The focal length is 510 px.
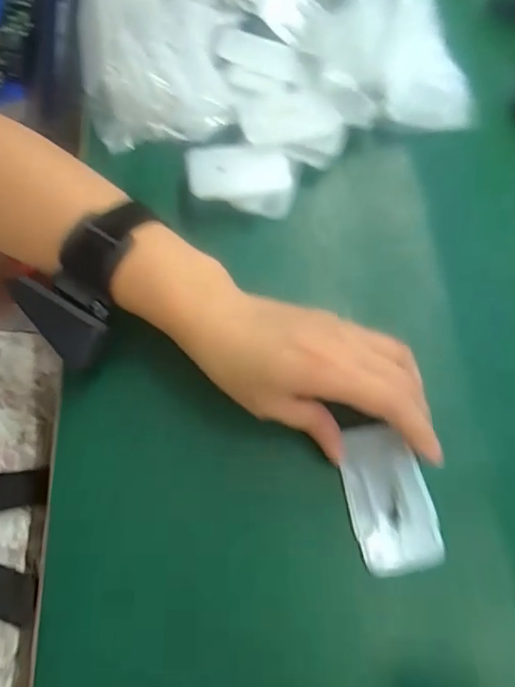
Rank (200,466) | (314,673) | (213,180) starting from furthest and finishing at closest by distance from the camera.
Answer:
(200,466)
(314,673)
(213,180)

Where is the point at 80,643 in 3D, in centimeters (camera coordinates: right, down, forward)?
(-13.4, 21.9, 40.4)

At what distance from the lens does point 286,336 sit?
0.26 meters

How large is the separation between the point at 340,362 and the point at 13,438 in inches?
9.42

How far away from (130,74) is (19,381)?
0.26 metres

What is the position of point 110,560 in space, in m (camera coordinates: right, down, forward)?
(-0.121, 0.172, 0.432)

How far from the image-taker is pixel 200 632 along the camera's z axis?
42.0 centimetres

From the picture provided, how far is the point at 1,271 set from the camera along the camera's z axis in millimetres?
1043

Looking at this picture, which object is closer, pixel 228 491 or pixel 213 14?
pixel 213 14

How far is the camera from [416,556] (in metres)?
0.30

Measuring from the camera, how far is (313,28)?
36.9cm

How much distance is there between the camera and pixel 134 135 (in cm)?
34.3

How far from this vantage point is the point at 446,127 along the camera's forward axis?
1.194 feet

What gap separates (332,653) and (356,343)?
0.26 m

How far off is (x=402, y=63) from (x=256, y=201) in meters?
0.15

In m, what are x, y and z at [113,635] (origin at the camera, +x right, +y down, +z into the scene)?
(-0.112, 0.216, 0.412)

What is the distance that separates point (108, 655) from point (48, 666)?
42 millimetres

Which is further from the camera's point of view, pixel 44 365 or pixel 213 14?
pixel 44 365

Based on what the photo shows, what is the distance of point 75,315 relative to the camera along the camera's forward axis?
0.917ft

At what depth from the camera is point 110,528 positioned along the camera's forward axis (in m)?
0.44

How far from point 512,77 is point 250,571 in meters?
0.45

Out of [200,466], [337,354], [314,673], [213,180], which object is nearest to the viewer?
[337,354]

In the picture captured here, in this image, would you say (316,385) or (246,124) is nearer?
(316,385)
